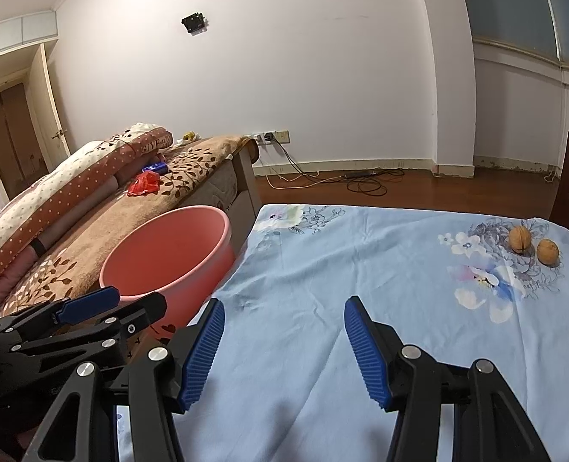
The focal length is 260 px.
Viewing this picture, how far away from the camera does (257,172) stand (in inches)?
76.30

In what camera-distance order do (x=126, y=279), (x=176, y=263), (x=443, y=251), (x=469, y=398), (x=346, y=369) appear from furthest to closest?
(x=176, y=263)
(x=126, y=279)
(x=443, y=251)
(x=346, y=369)
(x=469, y=398)

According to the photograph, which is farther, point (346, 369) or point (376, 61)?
point (376, 61)

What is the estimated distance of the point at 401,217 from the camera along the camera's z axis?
0.354m

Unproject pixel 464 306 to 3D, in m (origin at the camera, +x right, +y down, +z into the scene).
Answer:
(0.190, 0.078, 0.221)

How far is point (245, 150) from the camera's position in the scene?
103.1 cm

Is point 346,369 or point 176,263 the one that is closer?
point 346,369

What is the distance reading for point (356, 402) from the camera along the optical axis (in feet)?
0.574

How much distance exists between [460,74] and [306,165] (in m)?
1.229

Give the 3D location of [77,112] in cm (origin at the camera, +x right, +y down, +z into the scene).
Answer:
(-221.2, -128.4, 194.5)

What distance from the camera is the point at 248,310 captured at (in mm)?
279

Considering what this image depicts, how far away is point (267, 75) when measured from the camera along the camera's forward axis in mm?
1520

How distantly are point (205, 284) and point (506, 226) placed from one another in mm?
425

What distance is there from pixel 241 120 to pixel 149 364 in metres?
1.900

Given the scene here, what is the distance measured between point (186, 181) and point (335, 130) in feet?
4.070

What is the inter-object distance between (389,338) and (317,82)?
67.81 inches

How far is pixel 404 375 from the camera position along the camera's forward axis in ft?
0.223

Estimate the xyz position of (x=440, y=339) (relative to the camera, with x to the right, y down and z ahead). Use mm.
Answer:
(147, 102, 201)

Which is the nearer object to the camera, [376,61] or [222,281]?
[222,281]

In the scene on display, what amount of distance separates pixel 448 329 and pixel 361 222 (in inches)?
7.86

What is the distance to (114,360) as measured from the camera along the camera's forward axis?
0.088 m

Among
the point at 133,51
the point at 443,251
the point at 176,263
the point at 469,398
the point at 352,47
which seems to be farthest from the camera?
the point at 133,51

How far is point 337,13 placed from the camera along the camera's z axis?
46.11 inches
